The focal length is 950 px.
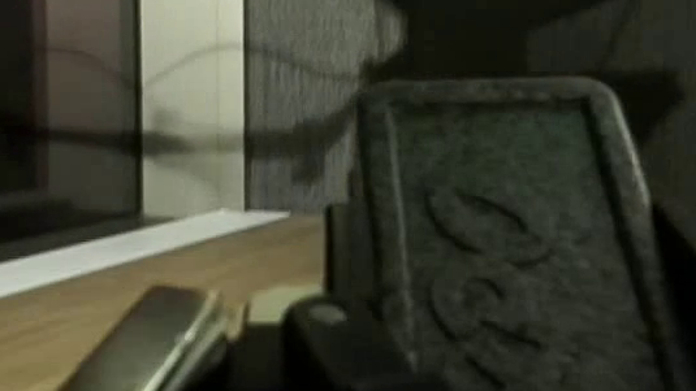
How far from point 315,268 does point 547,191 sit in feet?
3.207

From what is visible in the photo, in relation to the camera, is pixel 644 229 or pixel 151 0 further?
pixel 151 0

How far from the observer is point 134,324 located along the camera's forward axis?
119 millimetres

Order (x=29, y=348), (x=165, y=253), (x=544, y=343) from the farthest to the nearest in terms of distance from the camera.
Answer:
(x=165, y=253), (x=29, y=348), (x=544, y=343)

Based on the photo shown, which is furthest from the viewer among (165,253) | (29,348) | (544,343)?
(165,253)

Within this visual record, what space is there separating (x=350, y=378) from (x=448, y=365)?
0.146 ft

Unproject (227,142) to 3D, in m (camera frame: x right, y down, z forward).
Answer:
(-0.205, -0.091, 1.620)

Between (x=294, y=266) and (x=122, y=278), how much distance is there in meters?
0.203

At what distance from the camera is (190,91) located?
1.642 meters

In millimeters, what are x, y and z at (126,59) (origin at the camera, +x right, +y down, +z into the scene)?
(-391, -243, 1683)

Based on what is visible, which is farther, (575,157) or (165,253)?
(165,253)

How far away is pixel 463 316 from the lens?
0.488 ft

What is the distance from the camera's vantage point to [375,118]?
0.169m

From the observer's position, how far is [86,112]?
173.5 cm

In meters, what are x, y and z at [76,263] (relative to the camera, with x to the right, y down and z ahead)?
(-0.350, 0.087, 1.233)

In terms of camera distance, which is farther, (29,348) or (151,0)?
(151,0)

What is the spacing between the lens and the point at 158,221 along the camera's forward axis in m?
1.575

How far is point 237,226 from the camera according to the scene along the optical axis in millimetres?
1441

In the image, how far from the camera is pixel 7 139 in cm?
182.8

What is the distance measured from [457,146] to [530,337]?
3.8 centimetres

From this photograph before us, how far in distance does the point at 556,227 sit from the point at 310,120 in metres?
1.399

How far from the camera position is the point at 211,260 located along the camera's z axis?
3.949 feet

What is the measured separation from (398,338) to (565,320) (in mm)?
27
